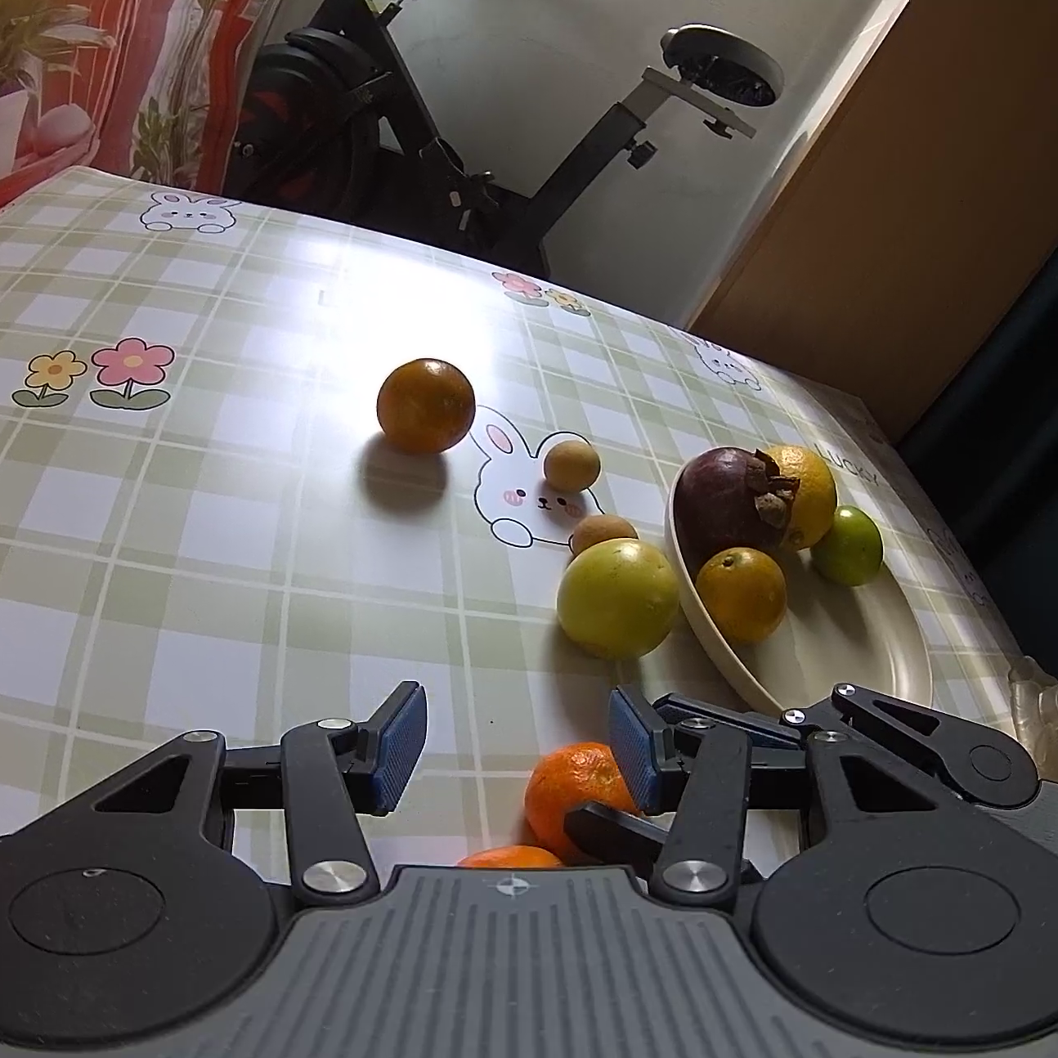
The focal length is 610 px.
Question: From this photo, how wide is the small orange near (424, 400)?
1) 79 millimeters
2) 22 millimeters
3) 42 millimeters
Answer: 3) 42 millimeters

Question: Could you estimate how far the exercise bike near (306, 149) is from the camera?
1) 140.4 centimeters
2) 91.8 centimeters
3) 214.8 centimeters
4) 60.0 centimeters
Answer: 2) 91.8 centimeters

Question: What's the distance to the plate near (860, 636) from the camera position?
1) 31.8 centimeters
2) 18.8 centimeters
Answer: 1) 31.8 centimeters

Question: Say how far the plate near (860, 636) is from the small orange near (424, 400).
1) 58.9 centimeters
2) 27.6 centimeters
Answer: 2) 27.6 centimeters

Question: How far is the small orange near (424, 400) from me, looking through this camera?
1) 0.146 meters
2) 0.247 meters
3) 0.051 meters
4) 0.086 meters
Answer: 2) 0.247 meters

